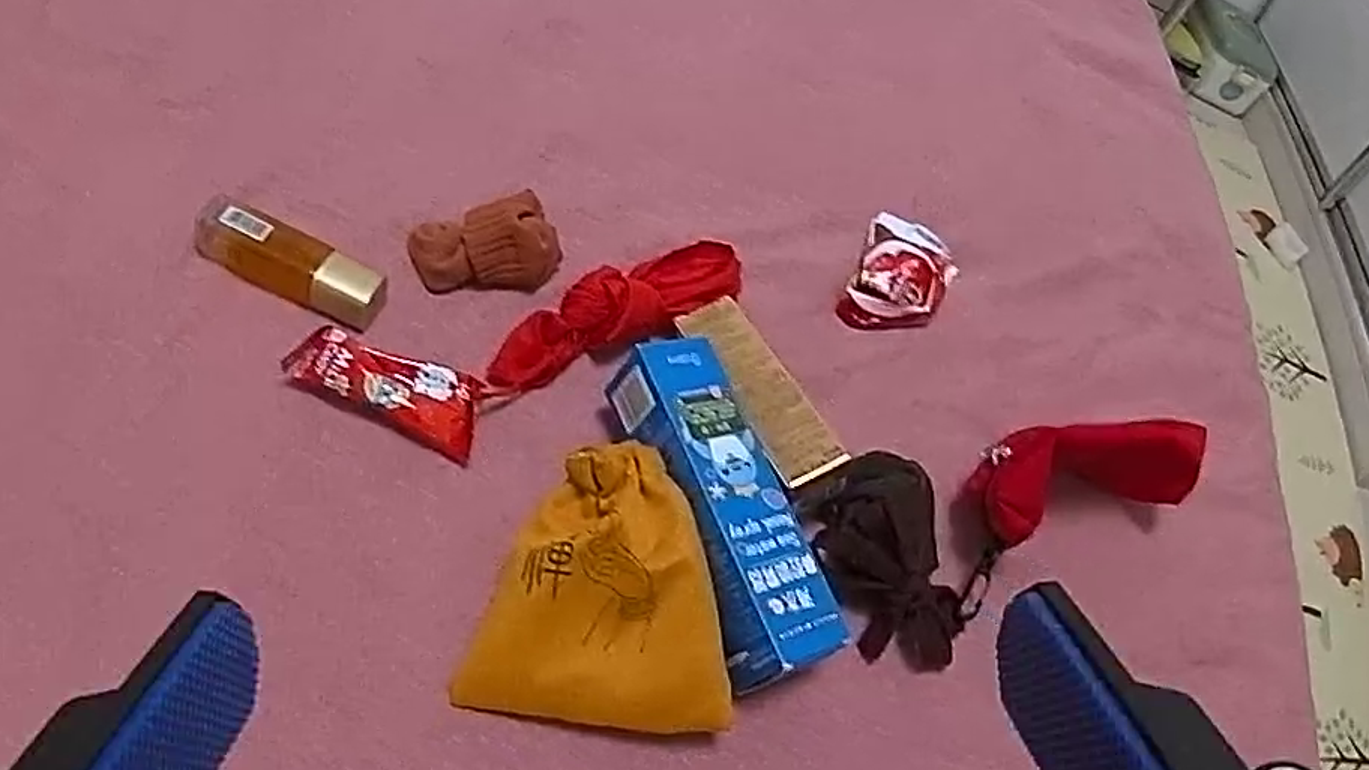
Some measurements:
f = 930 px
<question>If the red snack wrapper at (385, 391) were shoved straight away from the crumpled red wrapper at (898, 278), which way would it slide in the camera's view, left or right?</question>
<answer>left</answer>
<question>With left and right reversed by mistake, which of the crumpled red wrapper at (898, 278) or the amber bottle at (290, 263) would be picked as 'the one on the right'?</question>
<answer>the amber bottle</answer>
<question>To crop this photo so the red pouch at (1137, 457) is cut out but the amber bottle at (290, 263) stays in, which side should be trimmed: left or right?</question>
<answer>right</answer>
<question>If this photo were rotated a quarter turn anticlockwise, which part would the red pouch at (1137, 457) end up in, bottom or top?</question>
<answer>top</answer>
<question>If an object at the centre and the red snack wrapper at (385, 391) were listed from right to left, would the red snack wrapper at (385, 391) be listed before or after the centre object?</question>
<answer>after</answer>
